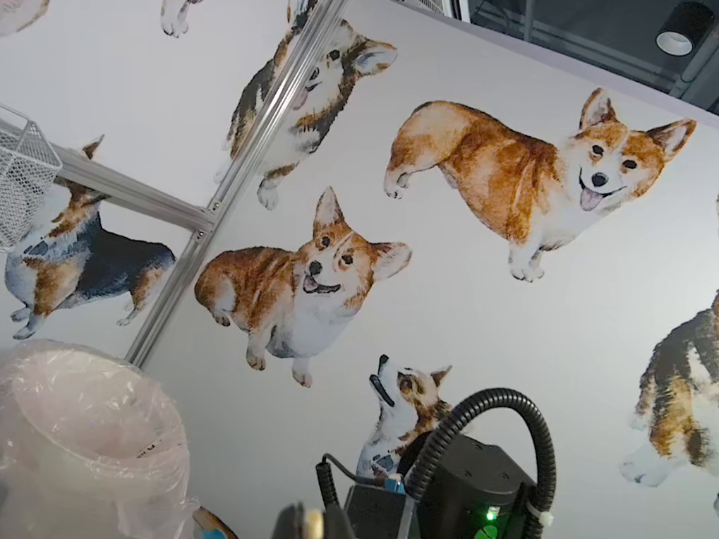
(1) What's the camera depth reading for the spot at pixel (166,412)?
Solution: 0.55 m
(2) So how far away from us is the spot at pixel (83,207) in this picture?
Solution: 0.68 m
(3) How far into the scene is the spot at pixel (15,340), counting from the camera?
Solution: 0.69 m
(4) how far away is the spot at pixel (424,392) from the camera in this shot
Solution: 0.78 m
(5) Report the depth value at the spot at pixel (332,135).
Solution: 0.89 m
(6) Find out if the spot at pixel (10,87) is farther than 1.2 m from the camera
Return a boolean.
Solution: false
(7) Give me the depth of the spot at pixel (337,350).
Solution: 0.83 m
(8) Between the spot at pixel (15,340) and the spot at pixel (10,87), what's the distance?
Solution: 0.38 m
